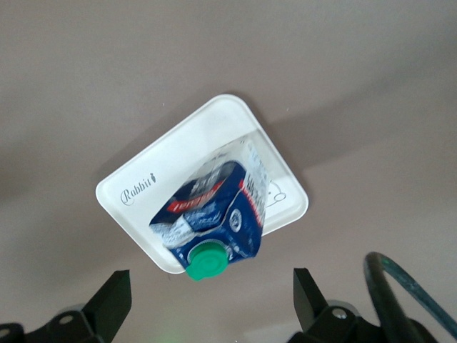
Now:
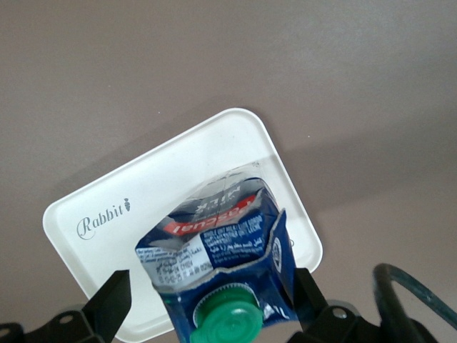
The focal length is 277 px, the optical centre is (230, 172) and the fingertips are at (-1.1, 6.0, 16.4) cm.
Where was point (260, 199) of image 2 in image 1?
[221, 187]
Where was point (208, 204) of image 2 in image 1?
[200, 184]
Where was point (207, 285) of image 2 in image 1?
[191, 243]
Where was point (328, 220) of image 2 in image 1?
[312, 175]
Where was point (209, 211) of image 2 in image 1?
[198, 190]
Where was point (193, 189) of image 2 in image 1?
[198, 163]
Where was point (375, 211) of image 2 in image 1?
[352, 165]
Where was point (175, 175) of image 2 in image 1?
[184, 152]
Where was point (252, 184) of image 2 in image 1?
[226, 169]
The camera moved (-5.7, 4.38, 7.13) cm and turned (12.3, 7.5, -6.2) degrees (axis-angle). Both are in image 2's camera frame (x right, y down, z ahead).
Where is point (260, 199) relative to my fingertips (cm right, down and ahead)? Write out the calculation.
Same point in image 1: (221, 187)
Lens distortion: small
Without the rotation = (221, 187) rotated by (-12.3, -7.5, 6.2) degrees = (178, 246)
Disparity in x = 178 − 260 = -82 px
Pixels from centre = 178 − 230 = -52 px
Depth = (focal length × move right − pixels from centre × move ahead) ÷ disparity = (277 × (-5.7) − (-52) × 7.13) ÷ (-82) = (-1578.9 − (-370.76)) ÷ (-82) = -1208.14 ÷ (-82) = 14.7 cm
Right of the camera = (x − centre x) × depth ÷ focal length = (260 − 230) × 14.7 ÷ 277 = 1.6 cm
Down from the camera = (y − centre y) × depth ÷ focal length = (199 − 172) × 14.7 ÷ 277 = 1.4 cm
From the fingertips = (right, down, depth) − fingertips = (1.6, 1.4, 14.7) − (-1.1, 6.0, 16.4) = (2.7, -4.6, -1.7) cm
Between the fingers? no
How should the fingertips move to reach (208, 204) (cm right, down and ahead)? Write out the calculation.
Same point in image 1: (200, 184)
Lens distortion: small
Without the rotation = (200, 184) rotated by (-12.3, -7.5, 6.2) degrees = (156, 240)
Disparity in x = 156 − 208 = -52 px
Pixels from centre = 156 − 230 = -74 px
Depth = (focal length × move right − pixels from centre × move ahead) ÷ disparity = (277 × (-5.7) − (-74) × 7.13) ÷ (-52) = (-1578.9 − (-527.62)) ÷ (-52) = -1051.28 ÷ (-52) = 20.2 cm
Right of the camera = (x − centre x) × depth ÷ focal length = (208 − 230) × 20.2 ÷ 277 = -1.6 cm
Down from the camera = (y − centre y) × depth ÷ focal length = (204 − 172) × 20.2 ÷ 277 = 2.3 cm
From the fingertips = (right, down, depth) − fingertips = (-1.6, 2.3, 20.2) − (-1.1, 6.0, 16.4) = (-0.5, -3.7, 3.8) cm
Between the fingers? no
